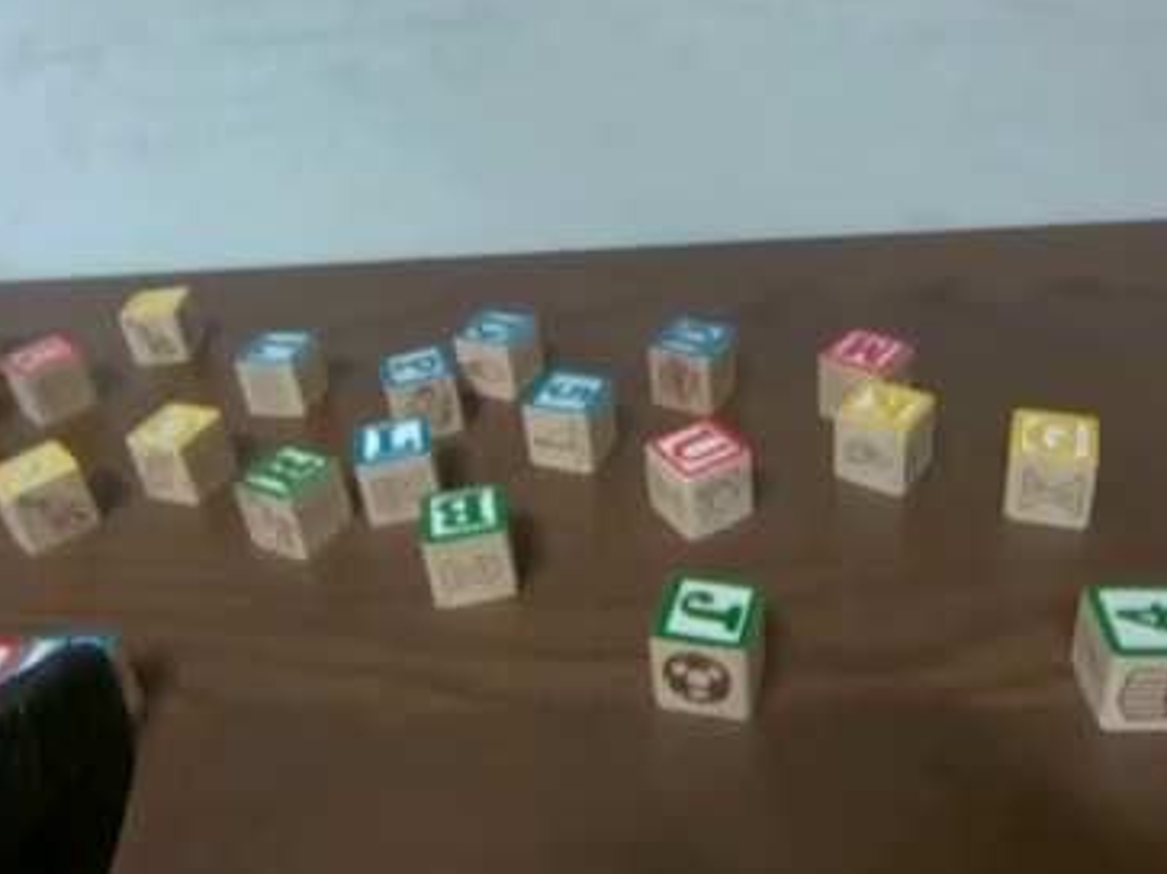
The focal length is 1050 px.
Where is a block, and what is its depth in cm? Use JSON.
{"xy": [705, 631], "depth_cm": 31.6}
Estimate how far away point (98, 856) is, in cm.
8.8
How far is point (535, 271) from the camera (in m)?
0.624
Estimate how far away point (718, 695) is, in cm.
32.1
